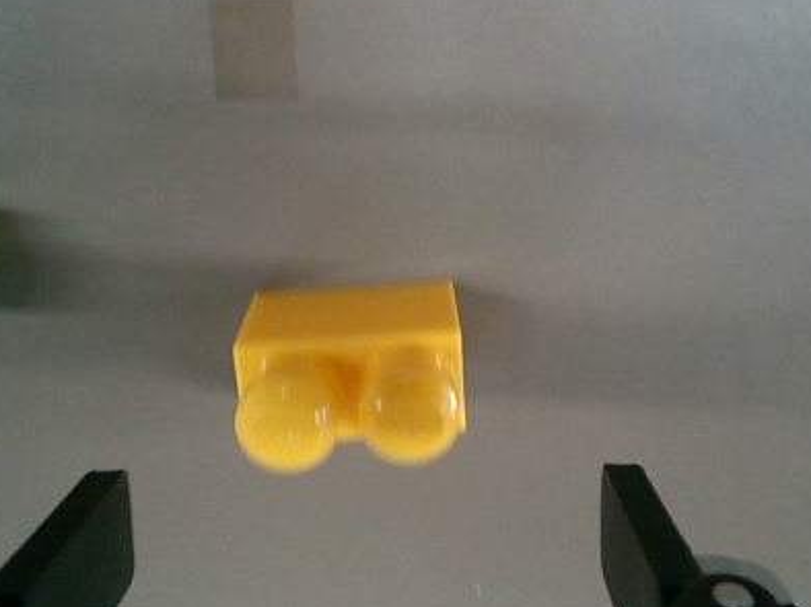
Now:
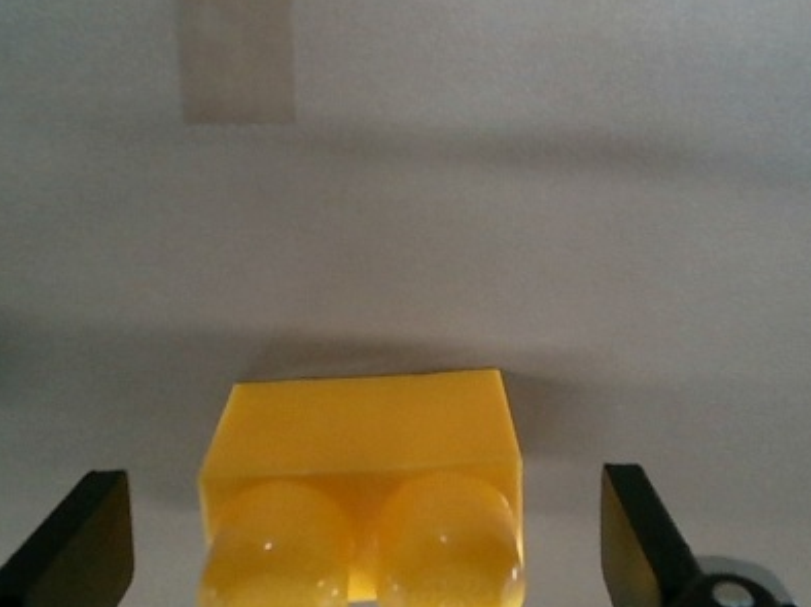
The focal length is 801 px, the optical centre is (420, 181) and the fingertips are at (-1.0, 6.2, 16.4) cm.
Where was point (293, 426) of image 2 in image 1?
[299, 317]
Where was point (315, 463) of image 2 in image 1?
[315, 341]
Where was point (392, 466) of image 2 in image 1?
[369, 341]
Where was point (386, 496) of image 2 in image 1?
[366, 363]
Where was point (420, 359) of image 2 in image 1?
[393, 271]
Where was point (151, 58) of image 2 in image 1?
[191, 52]
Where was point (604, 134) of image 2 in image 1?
[526, 105]
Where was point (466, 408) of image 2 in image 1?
[425, 305]
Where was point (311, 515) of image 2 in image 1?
[312, 375]
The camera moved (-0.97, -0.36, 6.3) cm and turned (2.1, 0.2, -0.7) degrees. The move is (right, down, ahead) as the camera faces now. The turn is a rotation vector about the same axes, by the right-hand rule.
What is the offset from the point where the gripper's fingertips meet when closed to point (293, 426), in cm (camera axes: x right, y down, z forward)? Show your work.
In image 1: (299, 317)
Lens distortion: small
With the camera's turn undone = (299, 317) rotated by (-2.1, -0.2, 0.7) degrees = (293, 346)
Shift in y = 346 - 426 = -80 px
Pixels from centre = 346 - 181 = 165 px
Depth = (focal length * move down - pixels from centre * move ahead) / shift = (801 * (-0.36) - 165 * 6.3) / (-80) = (-288.36 - 1039.5) / (-80) = -1327.86 / (-80) = 16.6 cm
Right of the camera = (x - centre x) * depth / focal length = (293 - 420) * 16.6 / 801 = -2.6 cm
Down from the camera = (y - centre y) * depth / focal length = (426 - 181) * 16.6 / 801 = 5.1 cm
From the fingertips = (right, down, depth) - fingertips = (-2.6, 5.1, 16.6) - (-1.0, 6.2, 16.4) = (-1.6, -1.1, 0.2) cm
Is that point where the fingertips would close? maybe
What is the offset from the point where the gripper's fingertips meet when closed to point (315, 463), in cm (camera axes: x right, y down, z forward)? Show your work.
In image 1: (315, 341)
Lens distortion: small
With the camera's turn undone = (315, 341) rotated by (-2.1, -0.2, 0.7) degrees = (309, 371)
Shift in y = 371 - 463 = -92 px
Pixels from centre = 371 - 181 = 190 px
Depth = (focal length * move down - pixels from centre * move ahead) / shift = (801 * (-0.36) - 190 * 6.3) / (-92) = (-288.36 - 1197) / (-92) = -1485.36 / (-92) = 16.1 cm
Right of the camera = (x - centre x) * depth / focal length = (315 - 420) * 16.1 / 801 = -2.1 cm
Down from the camera = (y - centre y) * depth / focal length = (463 - 181) * 16.1 / 801 = 5.7 cm
From the fingertips = (right, down, depth) - fingertips = (-2.1, 5.7, 16.1) - (-1.0, 6.2, 16.4) = (-1.1, -0.5, -0.3) cm
Is that point where the fingertips would close? yes
